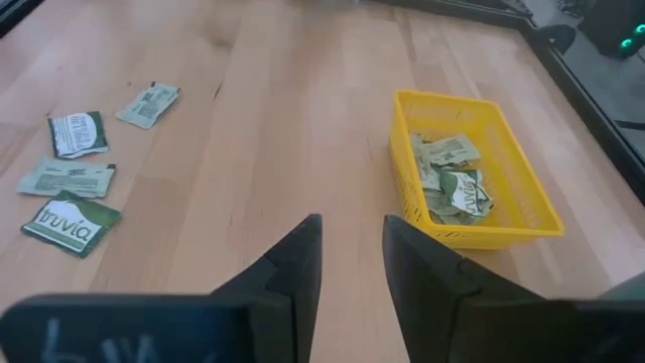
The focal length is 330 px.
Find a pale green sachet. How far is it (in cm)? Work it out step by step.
Location: (56, 175)
Opposite edges: (29, 174), (108, 183)
Size in pixels = sqrt((108 - 29)^2 + (183 - 174)^2) = 80 px
True size: about 5.9 cm
Depth = focal length * true size / size in pixels = 330 * 5.9 / 80 = 24.3 cm
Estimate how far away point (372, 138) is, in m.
0.349
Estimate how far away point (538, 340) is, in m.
0.041
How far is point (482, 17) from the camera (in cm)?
57.9
